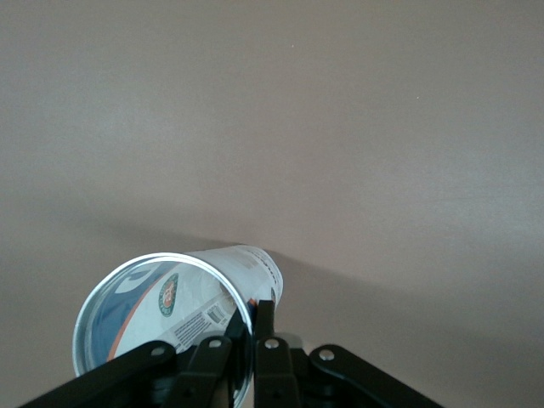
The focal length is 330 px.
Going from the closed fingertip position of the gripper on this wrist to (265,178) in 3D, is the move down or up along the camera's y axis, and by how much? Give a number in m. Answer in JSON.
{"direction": "up", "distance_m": 0.092}

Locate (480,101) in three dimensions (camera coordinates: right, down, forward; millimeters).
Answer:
(197, -102, 313)

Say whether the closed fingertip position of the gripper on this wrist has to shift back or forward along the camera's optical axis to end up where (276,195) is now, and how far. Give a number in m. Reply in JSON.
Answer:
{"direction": "forward", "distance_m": 0.169}

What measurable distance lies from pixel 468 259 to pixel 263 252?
7.79 inches

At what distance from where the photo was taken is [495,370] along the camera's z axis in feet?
1.02

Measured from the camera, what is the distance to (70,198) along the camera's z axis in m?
0.36

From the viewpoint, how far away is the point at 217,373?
9.7 centimetres

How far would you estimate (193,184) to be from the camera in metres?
0.34

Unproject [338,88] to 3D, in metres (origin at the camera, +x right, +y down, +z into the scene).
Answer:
(0.064, -0.118, 0.326)

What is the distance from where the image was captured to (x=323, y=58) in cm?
32.8

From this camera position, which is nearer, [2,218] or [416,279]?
[416,279]

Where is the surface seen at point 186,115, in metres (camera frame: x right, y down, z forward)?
(-0.092, -0.096, 0.343)

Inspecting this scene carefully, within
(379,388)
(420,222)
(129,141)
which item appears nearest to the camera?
(379,388)

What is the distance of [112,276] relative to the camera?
16.2 cm

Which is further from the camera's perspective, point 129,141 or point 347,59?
point 129,141

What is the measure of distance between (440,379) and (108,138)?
0.42 metres

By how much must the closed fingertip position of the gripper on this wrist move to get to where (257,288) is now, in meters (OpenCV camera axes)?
(0.001, -0.017, 0.020)

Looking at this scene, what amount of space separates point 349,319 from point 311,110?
0.692 feet

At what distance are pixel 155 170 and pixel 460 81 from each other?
1.042 ft

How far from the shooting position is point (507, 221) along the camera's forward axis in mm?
311

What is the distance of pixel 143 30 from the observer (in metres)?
0.35

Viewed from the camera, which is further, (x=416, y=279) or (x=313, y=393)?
(x=416, y=279)

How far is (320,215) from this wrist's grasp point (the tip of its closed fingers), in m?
0.18

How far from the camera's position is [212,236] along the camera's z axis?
34.1cm

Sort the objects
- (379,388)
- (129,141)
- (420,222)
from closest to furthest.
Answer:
(379,388)
(420,222)
(129,141)

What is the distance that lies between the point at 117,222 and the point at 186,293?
18.2 cm

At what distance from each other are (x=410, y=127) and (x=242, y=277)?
0.783ft
